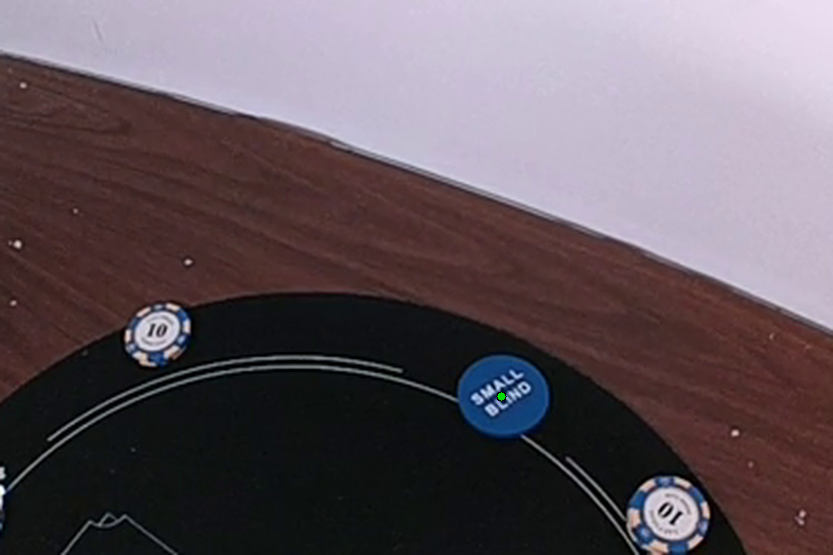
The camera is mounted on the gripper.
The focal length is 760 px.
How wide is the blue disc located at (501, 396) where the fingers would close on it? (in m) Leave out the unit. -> 0.050
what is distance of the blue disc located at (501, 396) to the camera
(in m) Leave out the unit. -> 0.400
